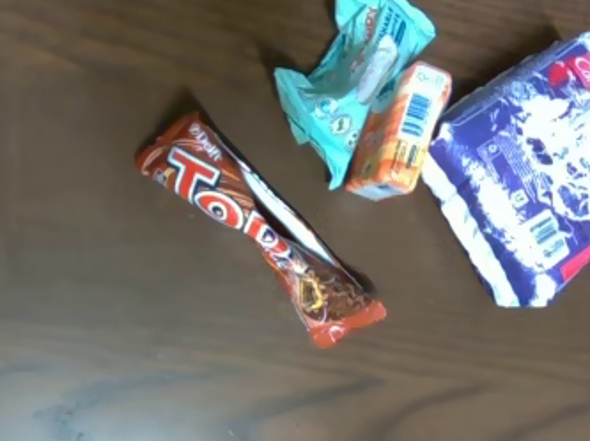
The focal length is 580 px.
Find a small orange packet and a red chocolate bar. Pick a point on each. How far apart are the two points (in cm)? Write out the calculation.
Small orange packet: pixel (397, 133), depth ≈ 32.9 cm
Red chocolate bar: pixel (188, 160), depth ≈ 34.4 cm
Gap across the image ≈ 12.1 cm
Depth gap = 34.4 - 32.9 = 1.5 cm
Straight-line distance = √(gap across the image² + depth gap²) = √(12.1² + 1.5²) = 12.2 cm
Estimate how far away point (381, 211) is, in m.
0.387
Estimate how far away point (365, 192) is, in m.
0.368
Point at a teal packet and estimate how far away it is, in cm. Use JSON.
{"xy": [330, 98], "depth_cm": 33.0}
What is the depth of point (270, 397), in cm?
37.8
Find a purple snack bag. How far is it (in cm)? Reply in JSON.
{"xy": [546, 177], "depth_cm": 33.4}
